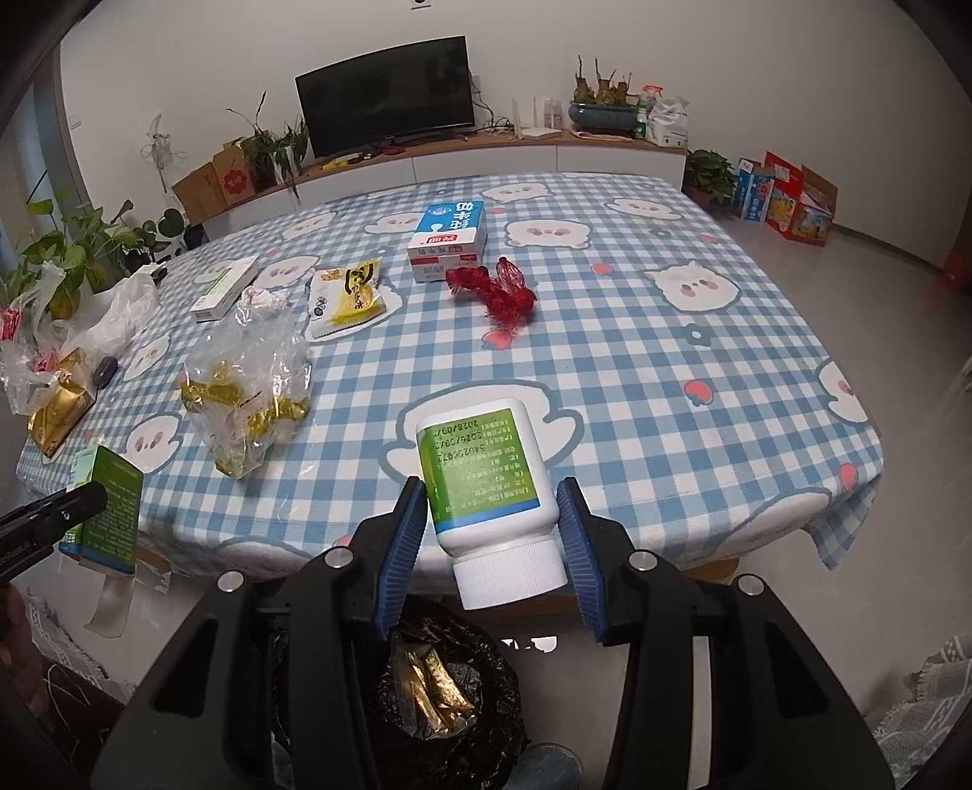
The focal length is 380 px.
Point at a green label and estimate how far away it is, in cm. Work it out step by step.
Location: (474, 462)
Edge pixels: (425, 481), (524, 456)
Span in the image = sqrt((524 - 425)**2 + (481 - 456)**2) = 102 px
Physical span ~ 3.3 cm
Distance from the camera = focal length * physical span / span in the image = 380 * 3.3 / 102 = 12.3 cm
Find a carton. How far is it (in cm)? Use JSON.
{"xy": [794, 223], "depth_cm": 132.5}
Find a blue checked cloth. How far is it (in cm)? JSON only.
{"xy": [669, 380], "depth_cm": 25.3}
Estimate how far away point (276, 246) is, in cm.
48.5
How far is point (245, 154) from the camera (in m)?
1.089
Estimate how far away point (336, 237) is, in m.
0.463
